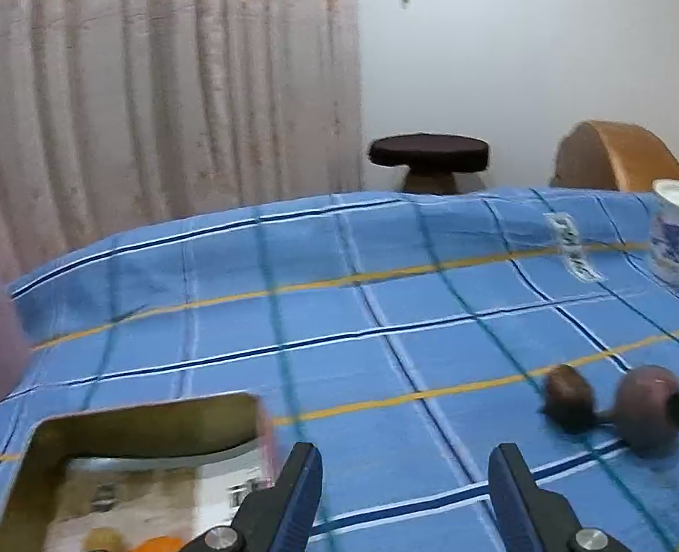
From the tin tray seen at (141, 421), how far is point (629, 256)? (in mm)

500

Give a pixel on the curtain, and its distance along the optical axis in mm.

(113, 64), 1015 mm

